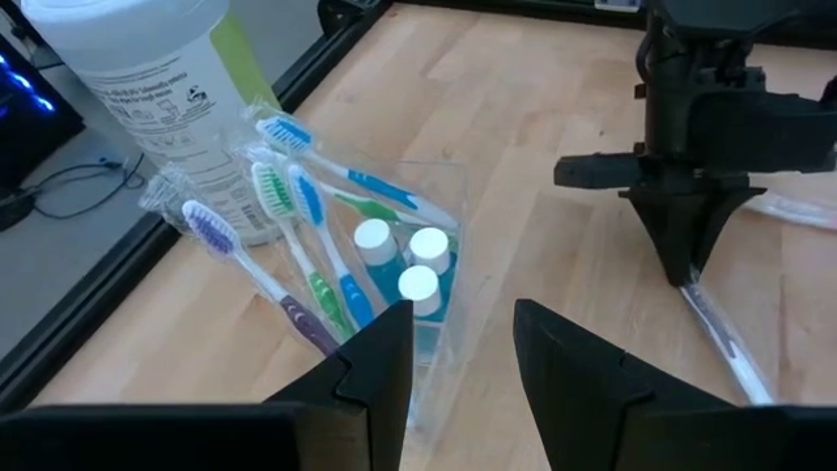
**Figure out whether the toothbrush near <211, 228> or the white cap near <420, 280> is nearer the camera.**
The toothbrush

**teleop here, will the white cap near <420, 280> fit between the pads at 1.8 inches open? Yes or no?**
Yes

